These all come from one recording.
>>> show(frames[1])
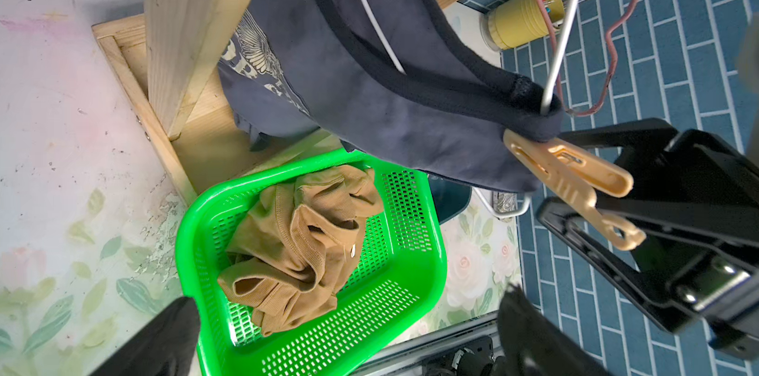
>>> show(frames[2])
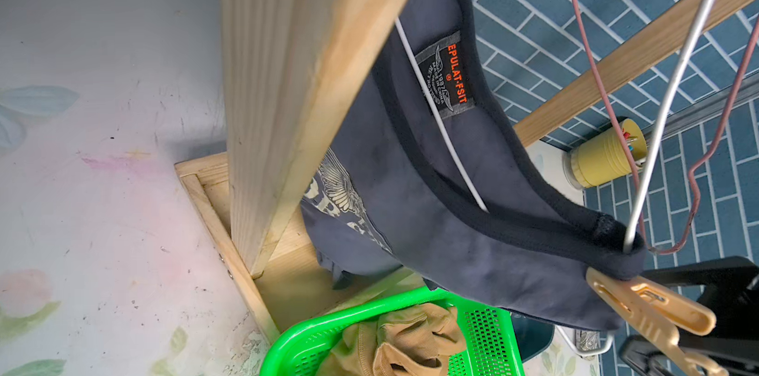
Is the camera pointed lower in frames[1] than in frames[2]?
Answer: yes
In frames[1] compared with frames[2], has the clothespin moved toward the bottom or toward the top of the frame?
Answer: toward the top
